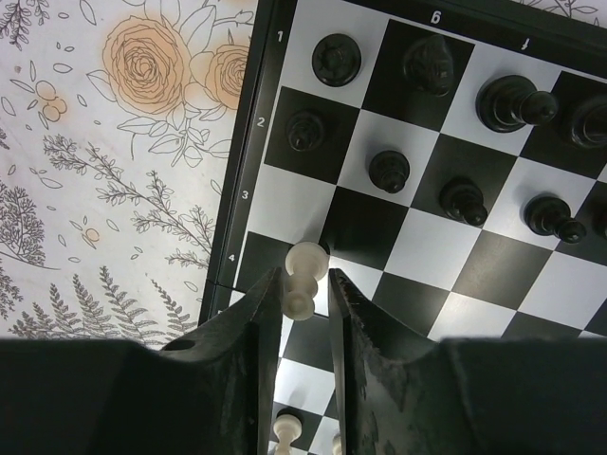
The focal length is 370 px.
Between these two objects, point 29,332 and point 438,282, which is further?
point 29,332

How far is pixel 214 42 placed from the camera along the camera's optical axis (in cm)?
15.3

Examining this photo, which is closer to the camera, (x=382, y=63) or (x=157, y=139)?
(x=382, y=63)

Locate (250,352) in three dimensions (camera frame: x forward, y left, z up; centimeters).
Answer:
(8.0, 1.2, -2.6)

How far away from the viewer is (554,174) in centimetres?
14.2

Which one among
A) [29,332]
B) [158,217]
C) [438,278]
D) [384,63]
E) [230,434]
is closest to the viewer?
[230,434]

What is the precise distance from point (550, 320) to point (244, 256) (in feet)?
0.466

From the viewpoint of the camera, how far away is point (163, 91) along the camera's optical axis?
0.163m

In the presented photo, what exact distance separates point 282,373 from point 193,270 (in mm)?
72

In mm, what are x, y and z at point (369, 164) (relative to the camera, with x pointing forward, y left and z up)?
(149, -25, 27)

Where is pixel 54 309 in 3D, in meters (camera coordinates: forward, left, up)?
(0.219, 0.151, -0.047)

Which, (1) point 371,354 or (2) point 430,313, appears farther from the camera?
(2) point 430,313

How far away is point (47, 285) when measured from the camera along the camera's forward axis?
8.37 inches

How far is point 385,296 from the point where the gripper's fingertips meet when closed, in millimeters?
45

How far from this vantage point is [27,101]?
172mm

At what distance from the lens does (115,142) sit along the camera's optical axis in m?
0.175

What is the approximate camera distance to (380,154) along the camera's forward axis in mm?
143

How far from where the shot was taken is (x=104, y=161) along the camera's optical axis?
0.179 meters

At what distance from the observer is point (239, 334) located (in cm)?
8.3

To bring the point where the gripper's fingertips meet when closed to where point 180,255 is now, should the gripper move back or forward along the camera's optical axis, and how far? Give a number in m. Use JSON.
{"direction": "forward", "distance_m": 0.045}

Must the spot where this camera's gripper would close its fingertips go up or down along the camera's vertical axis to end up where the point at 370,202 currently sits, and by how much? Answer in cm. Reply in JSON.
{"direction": "up", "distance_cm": 3.1}

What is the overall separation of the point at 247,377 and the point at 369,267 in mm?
101

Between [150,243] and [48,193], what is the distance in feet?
0.188

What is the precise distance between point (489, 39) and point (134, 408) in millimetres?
148

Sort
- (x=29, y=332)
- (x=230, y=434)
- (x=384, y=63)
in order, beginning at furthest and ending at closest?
(x=29, y=332)
(x=384, y=63)
(x=230, y=434)

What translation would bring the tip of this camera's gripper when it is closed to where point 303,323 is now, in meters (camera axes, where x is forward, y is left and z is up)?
(0.033, 0.000, -0.026)

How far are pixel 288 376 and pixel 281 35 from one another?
16.1 cm
